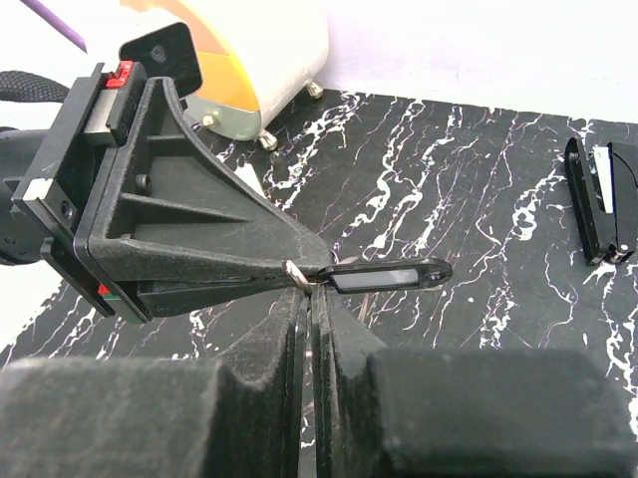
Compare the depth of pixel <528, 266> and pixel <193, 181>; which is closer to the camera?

pixel <193, 181>

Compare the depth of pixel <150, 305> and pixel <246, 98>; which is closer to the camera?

pixel <150, 305>

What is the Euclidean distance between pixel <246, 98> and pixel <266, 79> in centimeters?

3.5

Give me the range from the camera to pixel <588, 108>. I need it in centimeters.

48.1

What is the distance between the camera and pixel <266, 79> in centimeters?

49.7

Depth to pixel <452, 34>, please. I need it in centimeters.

49.6

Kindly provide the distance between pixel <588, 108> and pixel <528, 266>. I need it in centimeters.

23.9

